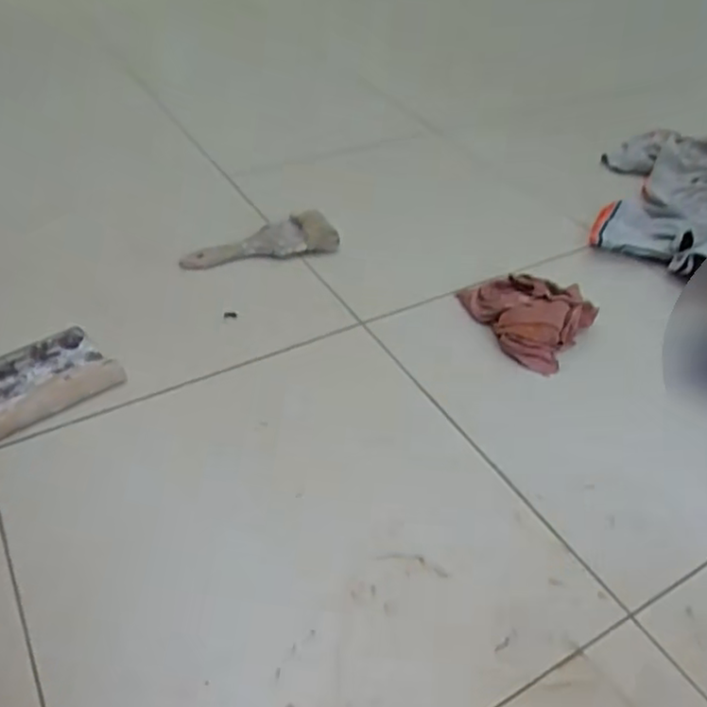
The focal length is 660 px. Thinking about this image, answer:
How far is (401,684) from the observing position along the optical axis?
46.2 cm

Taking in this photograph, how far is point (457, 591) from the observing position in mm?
518

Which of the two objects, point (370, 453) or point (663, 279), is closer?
point (370, 453)

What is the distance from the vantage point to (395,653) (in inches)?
18.87

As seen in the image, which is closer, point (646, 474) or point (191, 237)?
point (646, 474)

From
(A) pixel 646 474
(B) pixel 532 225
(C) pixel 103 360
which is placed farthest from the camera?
(B) pixel 532 225

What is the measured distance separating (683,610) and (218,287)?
0.578m

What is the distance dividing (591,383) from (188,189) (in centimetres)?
72.7

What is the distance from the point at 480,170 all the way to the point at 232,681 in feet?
3.360

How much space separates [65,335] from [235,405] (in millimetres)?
220

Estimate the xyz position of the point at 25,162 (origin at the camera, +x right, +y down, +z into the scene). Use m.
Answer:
(-0.592, -0.346, 1.194)

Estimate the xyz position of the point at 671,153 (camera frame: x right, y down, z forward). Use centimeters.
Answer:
(53.2, -33.5, 110.6)

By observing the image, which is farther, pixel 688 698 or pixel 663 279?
pixel 663 279

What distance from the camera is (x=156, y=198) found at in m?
1.146

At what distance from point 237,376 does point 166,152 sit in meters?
0.575

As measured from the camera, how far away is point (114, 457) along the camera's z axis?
607 mm

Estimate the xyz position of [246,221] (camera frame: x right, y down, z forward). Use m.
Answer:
(-0.173, -0.213, 1.067)

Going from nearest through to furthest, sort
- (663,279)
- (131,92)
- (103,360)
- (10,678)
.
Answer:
(10,678), (103,360), (663,279), (131,92)

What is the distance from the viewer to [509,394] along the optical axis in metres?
0.699

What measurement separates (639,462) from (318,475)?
0.299m

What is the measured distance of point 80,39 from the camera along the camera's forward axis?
4.453 feet

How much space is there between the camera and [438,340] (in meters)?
0.776

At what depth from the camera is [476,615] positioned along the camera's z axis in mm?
502
